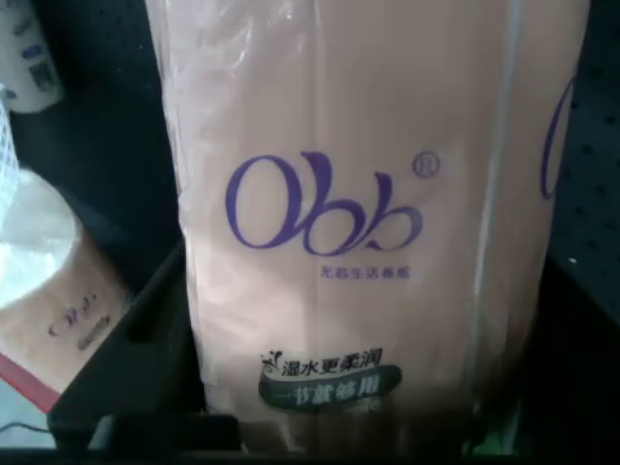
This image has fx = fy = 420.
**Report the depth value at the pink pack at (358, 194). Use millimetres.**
62

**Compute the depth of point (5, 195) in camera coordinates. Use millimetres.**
171

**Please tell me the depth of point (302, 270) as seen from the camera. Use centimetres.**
6.6

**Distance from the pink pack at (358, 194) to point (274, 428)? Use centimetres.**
4.6

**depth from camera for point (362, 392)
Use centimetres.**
7.3

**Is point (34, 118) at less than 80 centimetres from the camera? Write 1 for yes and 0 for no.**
1

